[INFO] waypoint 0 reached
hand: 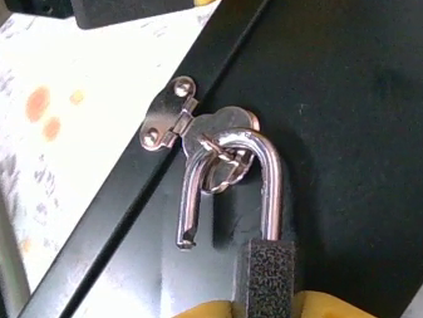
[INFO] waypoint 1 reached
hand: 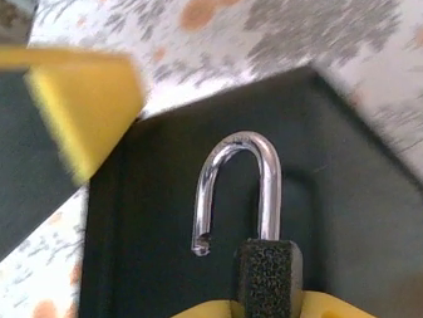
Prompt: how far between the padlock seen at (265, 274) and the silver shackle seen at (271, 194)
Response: about 22mm

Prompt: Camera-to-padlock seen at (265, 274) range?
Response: about 83mm

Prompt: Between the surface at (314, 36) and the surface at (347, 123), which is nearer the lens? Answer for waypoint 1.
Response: the surface at (347, 123)

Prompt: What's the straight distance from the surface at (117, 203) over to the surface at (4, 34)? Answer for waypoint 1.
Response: about 611mm

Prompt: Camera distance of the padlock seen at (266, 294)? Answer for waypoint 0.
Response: about 81mm

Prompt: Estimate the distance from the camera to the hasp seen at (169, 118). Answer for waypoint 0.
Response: about 138mm

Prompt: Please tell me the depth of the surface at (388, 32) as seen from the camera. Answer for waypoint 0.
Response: about 111mm

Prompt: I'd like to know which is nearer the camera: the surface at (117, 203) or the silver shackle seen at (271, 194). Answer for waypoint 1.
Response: the silver shackle seen at (271, 194)

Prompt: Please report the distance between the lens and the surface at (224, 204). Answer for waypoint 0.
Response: about 124mm

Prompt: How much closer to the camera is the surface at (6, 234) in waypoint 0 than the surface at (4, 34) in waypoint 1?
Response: 235mm

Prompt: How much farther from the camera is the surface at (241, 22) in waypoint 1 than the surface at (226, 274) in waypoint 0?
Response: 282mm

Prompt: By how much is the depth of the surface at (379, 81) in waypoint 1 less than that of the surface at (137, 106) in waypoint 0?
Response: 96mm

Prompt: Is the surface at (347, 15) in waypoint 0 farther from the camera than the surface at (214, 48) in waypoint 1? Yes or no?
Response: no

